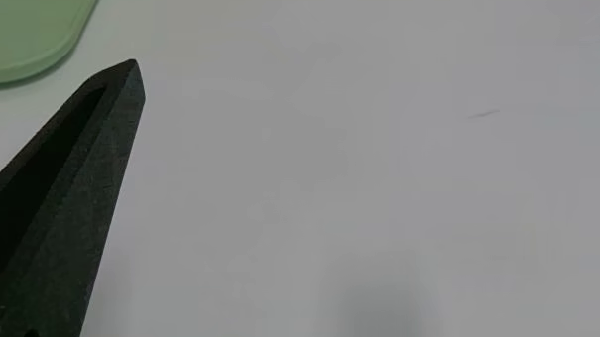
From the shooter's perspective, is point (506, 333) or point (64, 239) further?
point (506, 333)

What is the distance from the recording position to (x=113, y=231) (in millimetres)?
244

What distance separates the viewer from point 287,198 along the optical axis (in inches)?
10.21

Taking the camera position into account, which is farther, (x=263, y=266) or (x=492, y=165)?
(x=492, y=165)

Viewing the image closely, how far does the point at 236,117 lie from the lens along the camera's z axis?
287 mm

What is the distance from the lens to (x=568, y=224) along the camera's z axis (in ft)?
0.86

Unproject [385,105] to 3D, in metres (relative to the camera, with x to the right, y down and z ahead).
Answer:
(0.040, -0.030, 0.299)

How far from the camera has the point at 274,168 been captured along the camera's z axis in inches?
10.61

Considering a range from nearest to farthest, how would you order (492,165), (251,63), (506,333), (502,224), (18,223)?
1. (18,223)
2. (506,333)
3. (502,224)
4. (492,165)
5. (251,63)

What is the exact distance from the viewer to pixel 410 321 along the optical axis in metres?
0.23

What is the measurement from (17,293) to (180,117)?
0.21 m

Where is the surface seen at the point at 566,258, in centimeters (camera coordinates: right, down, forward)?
(10.5, 3.5, 25.1)

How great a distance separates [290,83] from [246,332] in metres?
0.12

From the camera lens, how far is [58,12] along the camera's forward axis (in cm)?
32.0

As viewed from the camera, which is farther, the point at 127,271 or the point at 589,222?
the point at 589,222

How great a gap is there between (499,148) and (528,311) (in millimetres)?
80

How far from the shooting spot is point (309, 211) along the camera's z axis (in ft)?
0.84

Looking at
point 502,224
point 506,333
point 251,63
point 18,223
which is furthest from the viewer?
point 251,63

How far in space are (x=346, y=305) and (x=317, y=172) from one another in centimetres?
6.0

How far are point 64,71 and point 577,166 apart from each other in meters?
0.24

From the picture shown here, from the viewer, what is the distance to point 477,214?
0.26 meters

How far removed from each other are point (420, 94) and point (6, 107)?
7.31 inches

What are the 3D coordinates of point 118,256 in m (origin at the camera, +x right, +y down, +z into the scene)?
(-0.065, 0.031, 0.237)
